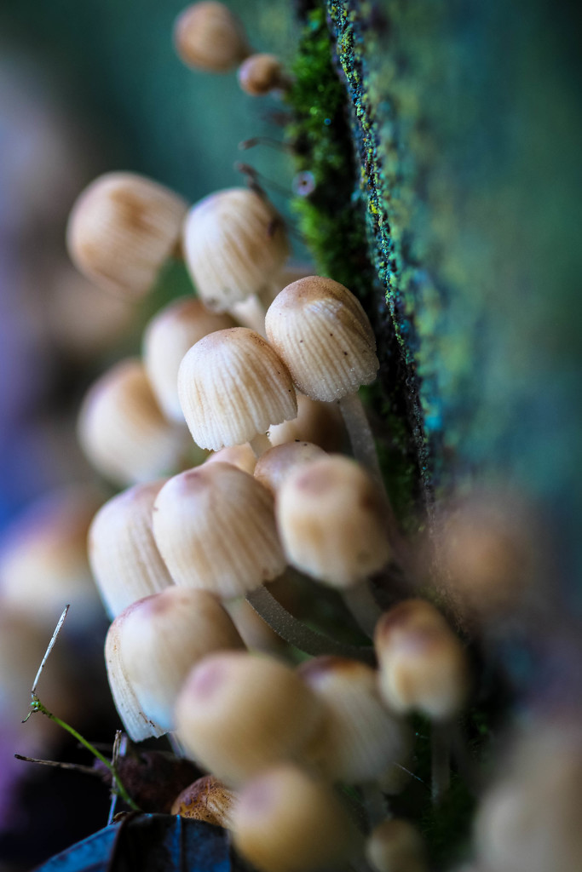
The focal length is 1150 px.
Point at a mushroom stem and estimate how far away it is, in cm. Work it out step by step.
Pixel: (372, 467)
Edges: (347, 394), (409, 570)
Apparent size = sqrt((409 - 347)**2 + (570 - 394)**2) = 187 px
Actual size ~ 1.6 cm
Distance from the camera = focal length * actual size / apparent size = 1150 * 1.6 / 187 = 9.8 cm
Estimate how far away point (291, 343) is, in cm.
9.0
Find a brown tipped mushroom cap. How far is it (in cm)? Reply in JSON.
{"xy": [245, 714], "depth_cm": 7.4}
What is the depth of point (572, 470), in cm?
7.3
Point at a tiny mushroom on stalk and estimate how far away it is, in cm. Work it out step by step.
Pixel: (162, 654)
Edges: (122, 719), (203, 591)
Apparent size = sqrt((203 - 122)**2 + (719 - 591)**2) = 151 px
Actual size ~ 1.1 cm
Distance from the camera = focal length * actual size / apparent size = 1150 * 1.1 / 151 = 8.4 cm
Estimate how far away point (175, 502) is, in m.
0.086
